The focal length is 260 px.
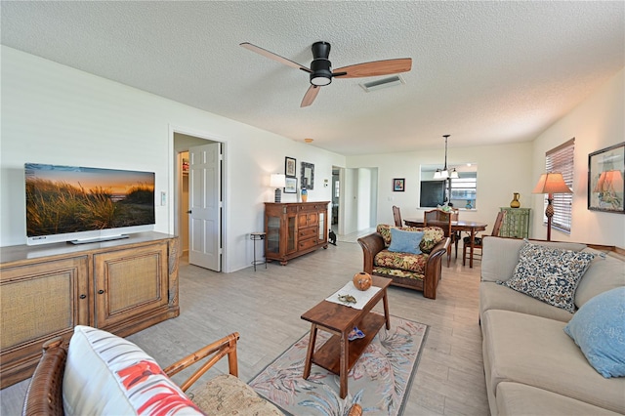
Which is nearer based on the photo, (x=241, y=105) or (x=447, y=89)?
(x=447, y=89)

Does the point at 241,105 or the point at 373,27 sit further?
the point at 241,105

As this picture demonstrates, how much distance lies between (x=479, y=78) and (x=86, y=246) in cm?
388

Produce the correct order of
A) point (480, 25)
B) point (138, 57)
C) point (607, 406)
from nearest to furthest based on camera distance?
point (607, 406), point (480, 25), point (138, 57)

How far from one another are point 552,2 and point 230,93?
109 inches

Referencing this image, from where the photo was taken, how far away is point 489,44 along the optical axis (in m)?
1.94

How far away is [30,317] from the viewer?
1.78 metres

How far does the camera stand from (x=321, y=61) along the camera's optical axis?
1.95m

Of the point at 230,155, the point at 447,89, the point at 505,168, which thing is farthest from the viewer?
the point at 505,168

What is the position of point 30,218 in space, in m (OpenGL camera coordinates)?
(-2.14, -0.08, -1.95)

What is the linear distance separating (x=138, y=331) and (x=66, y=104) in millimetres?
2221

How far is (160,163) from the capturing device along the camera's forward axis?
3125 mm

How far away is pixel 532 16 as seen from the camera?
5.36 ft

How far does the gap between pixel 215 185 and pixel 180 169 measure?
1.43 metres

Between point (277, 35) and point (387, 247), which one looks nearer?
point (277, 35)

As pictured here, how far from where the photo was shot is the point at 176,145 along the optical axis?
4629 mm

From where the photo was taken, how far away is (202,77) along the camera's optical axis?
8.46 ft

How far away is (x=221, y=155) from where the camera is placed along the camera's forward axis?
4.02 meters

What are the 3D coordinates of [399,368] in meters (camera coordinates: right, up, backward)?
(0.65, -1.19, -1.90)

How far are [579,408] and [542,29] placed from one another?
2222 millimetres

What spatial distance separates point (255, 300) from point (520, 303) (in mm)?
2559

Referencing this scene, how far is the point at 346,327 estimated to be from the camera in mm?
1611

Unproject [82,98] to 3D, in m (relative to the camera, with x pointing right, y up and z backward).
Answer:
(-2.23, 1.07, -2.48)
